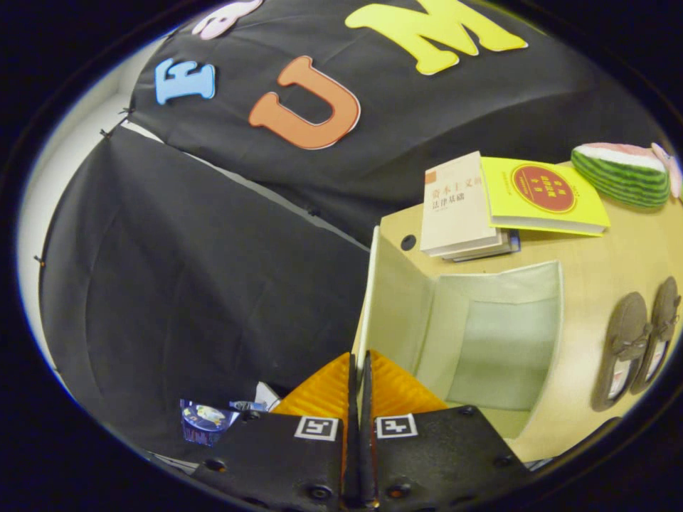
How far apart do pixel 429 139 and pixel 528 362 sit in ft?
2.117

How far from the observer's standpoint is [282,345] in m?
0.908

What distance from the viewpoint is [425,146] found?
0.538 metres

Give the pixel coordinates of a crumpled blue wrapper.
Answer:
(203, 419)

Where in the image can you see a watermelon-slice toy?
(620, 174)

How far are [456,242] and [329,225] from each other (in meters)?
0.731

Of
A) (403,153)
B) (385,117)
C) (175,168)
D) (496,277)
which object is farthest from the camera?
(175,168)

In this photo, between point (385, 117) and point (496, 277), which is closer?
point (496, 277)

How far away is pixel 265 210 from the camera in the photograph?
922 millimetres

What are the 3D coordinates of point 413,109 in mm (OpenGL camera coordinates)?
(175, 430, -444)

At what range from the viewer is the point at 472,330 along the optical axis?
1.193 feet

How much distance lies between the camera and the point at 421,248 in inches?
17.97

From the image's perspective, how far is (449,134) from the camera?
47.4 centimetres

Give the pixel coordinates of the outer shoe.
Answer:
[658, 331]

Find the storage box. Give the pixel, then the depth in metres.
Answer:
(491,333), 0.332 metres

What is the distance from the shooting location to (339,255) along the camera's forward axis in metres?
1.057

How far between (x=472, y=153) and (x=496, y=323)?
1.500ft

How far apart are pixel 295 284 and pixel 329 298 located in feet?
0.570

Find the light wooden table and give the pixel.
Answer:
[612,263]

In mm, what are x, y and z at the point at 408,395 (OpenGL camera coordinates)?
(29, -72, -82)

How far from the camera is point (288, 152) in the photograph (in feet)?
2.305

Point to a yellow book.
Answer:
(545, 195)

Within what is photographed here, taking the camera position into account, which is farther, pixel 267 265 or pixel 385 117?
pixel 267 265
